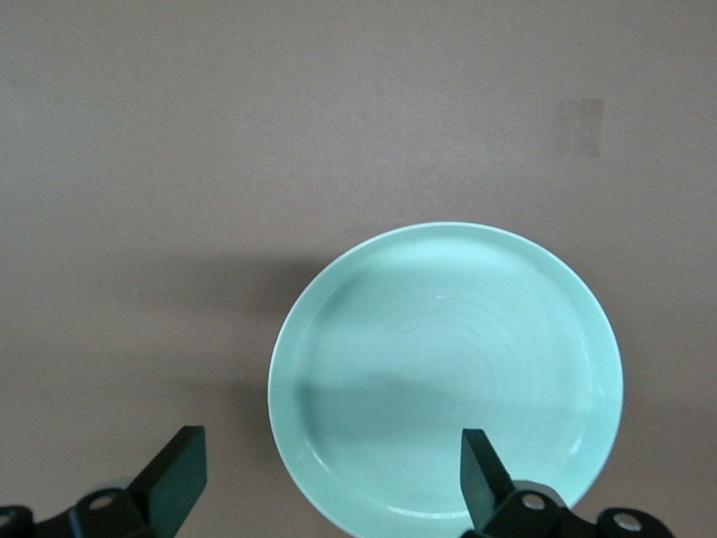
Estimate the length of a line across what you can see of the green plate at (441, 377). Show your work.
Actual size ~ 18.3 cm
Edge pixels: (271, 424), (613, 333)
Size in pixels = sqrt((613 - 271)**2 + (424 - 333)**2) = 354 px
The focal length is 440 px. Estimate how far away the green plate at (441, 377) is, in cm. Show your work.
Distance = focal length * actual size / size in pixels = 440 * 18.3 / 354 = 22.7 cm
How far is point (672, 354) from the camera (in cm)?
23.5
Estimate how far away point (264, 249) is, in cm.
23.3
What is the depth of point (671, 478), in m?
0.245
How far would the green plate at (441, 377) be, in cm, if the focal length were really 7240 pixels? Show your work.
Distance = focal length * actual size / size in pixels = 7240 * 18.3 / 354 = 374.3 cm
